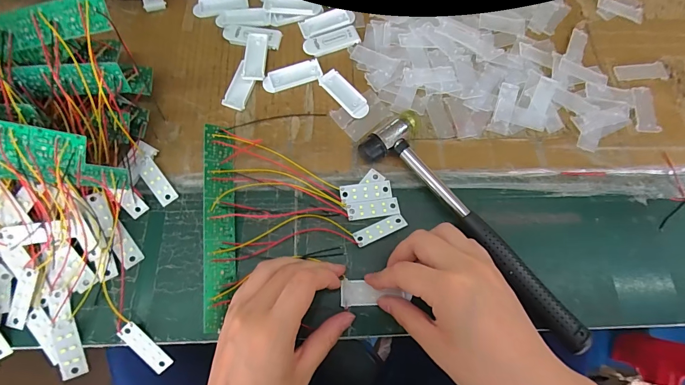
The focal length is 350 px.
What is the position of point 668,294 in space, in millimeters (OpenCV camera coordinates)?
(272, 85, 293)

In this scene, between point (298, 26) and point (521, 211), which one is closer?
point (521, 211)

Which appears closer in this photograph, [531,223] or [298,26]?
[531,223]

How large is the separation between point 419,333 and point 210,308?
6.11 inches

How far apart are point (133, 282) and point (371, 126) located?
0.246m

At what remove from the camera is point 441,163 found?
0.326 metres

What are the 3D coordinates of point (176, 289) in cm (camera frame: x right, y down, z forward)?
(-13.6, 7.9, 28.7)

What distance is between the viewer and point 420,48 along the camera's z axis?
0.348 metres

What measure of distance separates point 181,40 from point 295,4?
0.122 meters

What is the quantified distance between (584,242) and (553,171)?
0.067 m

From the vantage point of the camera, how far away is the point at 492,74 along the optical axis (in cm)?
33.8

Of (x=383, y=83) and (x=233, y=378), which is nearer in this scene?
(x=233, y=378)

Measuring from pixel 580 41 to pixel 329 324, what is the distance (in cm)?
37.6

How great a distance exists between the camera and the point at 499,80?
0.339 metres

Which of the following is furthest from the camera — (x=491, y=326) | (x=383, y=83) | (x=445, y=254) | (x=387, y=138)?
(x=383, y=83)

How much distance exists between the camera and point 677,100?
0.348 metres

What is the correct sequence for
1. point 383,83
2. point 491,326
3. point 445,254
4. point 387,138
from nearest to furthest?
1. point 491,326
2. point 445,254
3. point 387,138
4. point 383,83

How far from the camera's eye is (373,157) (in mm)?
309

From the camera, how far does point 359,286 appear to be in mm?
287

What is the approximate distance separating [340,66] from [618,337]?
117.1 cm

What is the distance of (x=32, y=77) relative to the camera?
25.9 cm

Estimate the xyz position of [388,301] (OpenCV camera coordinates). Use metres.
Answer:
(0.035, 0.084, 0.271)

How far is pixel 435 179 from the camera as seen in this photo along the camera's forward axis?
30.7cm
